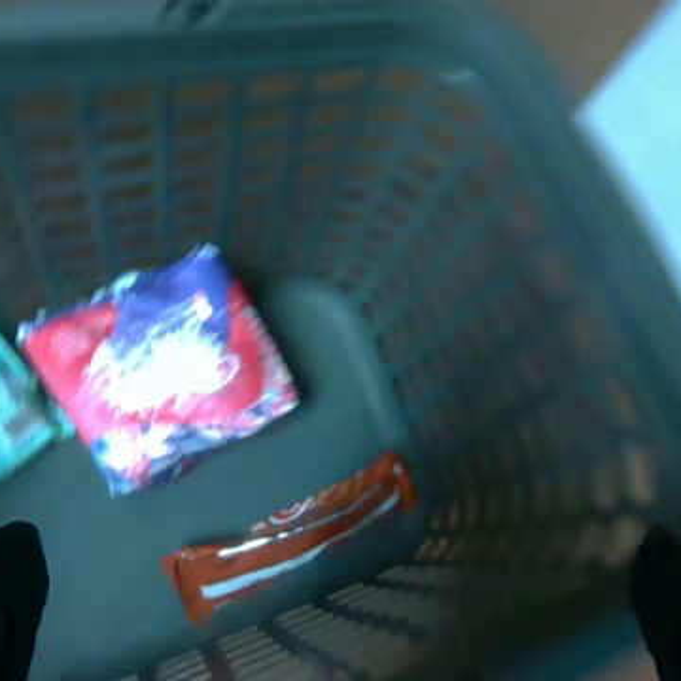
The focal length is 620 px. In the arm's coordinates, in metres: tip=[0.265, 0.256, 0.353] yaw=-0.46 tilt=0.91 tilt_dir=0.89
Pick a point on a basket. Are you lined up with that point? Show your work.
Basket: at (335, 139)
Spot straight below the gripper: (187, 604)
Error right in the picture ≈ 0.043 m
Error up in the picture ≈ 0.233 m
Picture right, in the arm's axes = (cos(yaw), sin(yaw)) = (cos(-0.46), sin(-0.46)) = (0.896, -0.444)
Picture up, in the arm's axes = (-sin(yaw), cos(yaw)) = (0.444, 0.896)
Move = error right * picture right + error up * picture up = 0.043 * (0.896, -0.444) + 0.233 * (0.444, 0.896) = (0.142, 0.190) m
Target = tip + move = (0.265, 0.256) + (0.142, 0.190) = (0.407, 0.446) m
Length of the move = sqrt(0.142^2 + 0.190^2) = 0.237 m
Lined up (within 0.02 m)? 0.237 >= 0.02, so no
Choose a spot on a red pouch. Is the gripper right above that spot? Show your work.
Red pouch: at (222, 574)
Spot straight below the gripper: (187, 604)
Error right in the picture ≈ 0.019 m
Error up in the picture ≈ 0.018 m
Picture right, in the arm's axes = (cos(yaw), sin(yaw)) = (cos(-0.46), sin(-0.46)) = (0.896, -0.444)
Picture up, in the arm's axes = (-sin(yaw), cos(yaw)) = (0.444, 0.896)
Move = error right * picture right + error up * picture up = 0.019 * (0.896, -0.444) + 0.018 * (0.444, 0.896) = (0.025, 0.008) m
Target = tip + move = (0.265, 0.256) + (0.025, 0.008) = (0.290, 0.264) m
Length of the move = sqrt(0.025^2 + 0.008^2) = 0.026 m
Lined up (within 0.02 m)? 0.026 >= 0.02, so no
